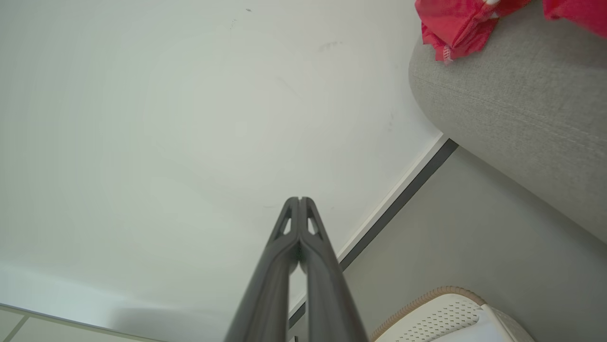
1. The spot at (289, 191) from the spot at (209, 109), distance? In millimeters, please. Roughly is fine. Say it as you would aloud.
two hundred eighty-three millimetres
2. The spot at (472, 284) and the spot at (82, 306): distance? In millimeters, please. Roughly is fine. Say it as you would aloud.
one thousand two hundred ninety-five millimetres
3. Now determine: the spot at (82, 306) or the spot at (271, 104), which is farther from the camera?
the spot at (82, 306)
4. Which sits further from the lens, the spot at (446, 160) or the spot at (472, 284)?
the spot at (446, 160)
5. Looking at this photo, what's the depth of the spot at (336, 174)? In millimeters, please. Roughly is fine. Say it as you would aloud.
six hundred twenty-seven millimetres
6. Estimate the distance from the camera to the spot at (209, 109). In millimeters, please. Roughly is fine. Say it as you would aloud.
five hundred fourteen millimetres
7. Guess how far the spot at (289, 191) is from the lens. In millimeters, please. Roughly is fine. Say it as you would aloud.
six hundred forty-one millimetres
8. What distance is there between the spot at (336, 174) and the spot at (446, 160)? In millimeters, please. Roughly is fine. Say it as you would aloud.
three hundred four millimetres
